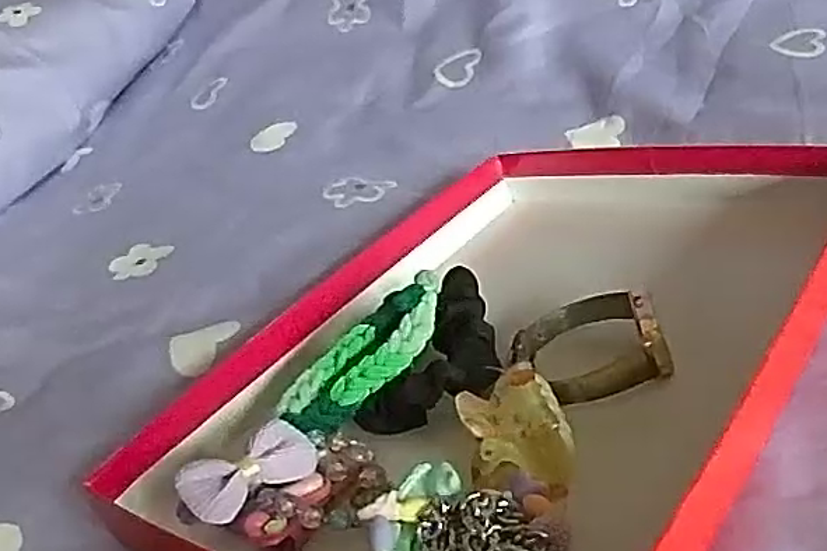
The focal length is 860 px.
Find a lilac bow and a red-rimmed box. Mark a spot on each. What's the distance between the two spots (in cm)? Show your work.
Lilac bow: at (210, 488), depth ≈ 26.3 cm
Red-rimmed box: at (738, 235), depth ≈ 35.7 cm
Difference in the image plane ≈ 22.0 cm
Depth difference = 35.7 - 26.3 = 9.4 cm
Total distance = sqrt(difference in the image plane^2 + depth difference^2) = sqrt(22.0^2 + 9.4^2) = 23.9 cm
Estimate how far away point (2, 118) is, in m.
0.629
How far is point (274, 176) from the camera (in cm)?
54.4
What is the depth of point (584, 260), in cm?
38.0
